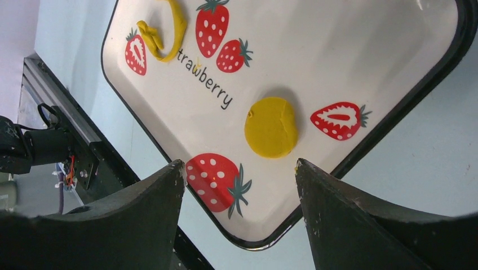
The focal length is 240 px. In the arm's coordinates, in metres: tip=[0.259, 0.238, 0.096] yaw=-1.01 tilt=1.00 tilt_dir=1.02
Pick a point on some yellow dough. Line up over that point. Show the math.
Yellow dough: pixel (271, 132)
Where the gripper would land: (286, 154)
Gap right in the image: about -0.014 m
Gap up in the image: about 0.018 m
Image right, in the arm's axes = (cos(yaw), sin(yaw)) = (cos(-1.01), sin(-1.01)) = (0.532, -0.847)
Image up, in the arm's axes = (-sin(yaw), cos(yaw)) = (0.847, 0.532)
Move = gap right * image right + gap up * image up = -0.014 * (0.532, -0.847) + 0.018 * (0.847, 0.532) = (0.008, 0.021) m
Goal = tip + move = (0.259, 0.238) + (0.008, 0.021) = (0.267, 0.259) m
Length of the move = sqrt(0.008^2 + 0.021^2) = 0.022 m
Lined up already (within 0.02 m)? 0.022 >= 0.02, so no
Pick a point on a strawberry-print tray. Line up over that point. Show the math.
Strawberry-print tray: pixel (350, 57)
Where the gripper would land: (286, 154)
Gap right in the image: about 0.048 m
Gap up in the image: about 0.076 m
Image right, in the arm's axes = (cos(yaw), sin(yaw)) = (cos(-1.01), sin(-1.01)) = (0.532, -0.847)
Image up, in the arm's axes = (-sin(yaw), cos(yaw)) = (0.847, 0.532)
Move = gap right * image right + gap up * image up = 0.048 * (0.532, -0.847) + 0.076 * (0.847, 0.532) = (0.090, 0.000) m
Goal = tip + move = (0.259, 0.238) + (0.090, 0.000) = (0.349, 0.238) m
Length of the move = sqrt(0.090^2 + 0.000^2) = 0.090 m
Lined up already (within 0.02 m)? 0.090 >= 0.02, so no
